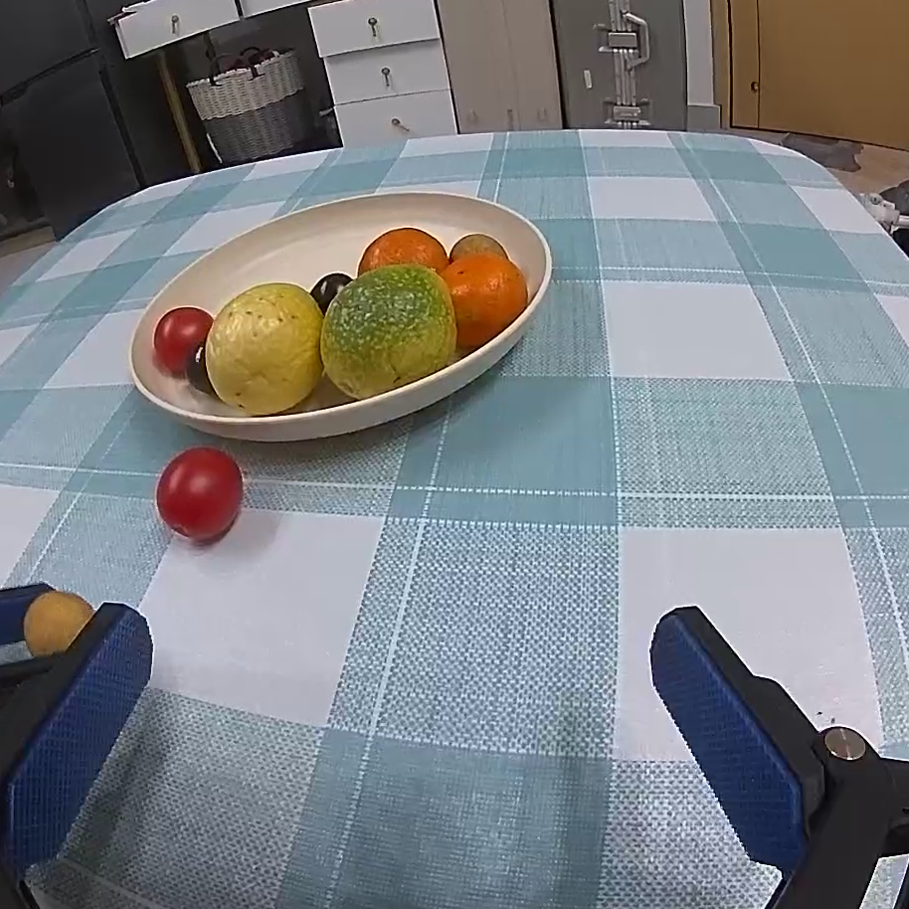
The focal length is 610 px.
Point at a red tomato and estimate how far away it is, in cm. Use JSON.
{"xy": [199, 486], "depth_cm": 19.0}
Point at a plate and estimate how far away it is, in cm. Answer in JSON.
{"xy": [309, 244], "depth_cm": 33.8}
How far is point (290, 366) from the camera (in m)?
0.215
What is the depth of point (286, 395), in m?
0.221
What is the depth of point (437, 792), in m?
0.131
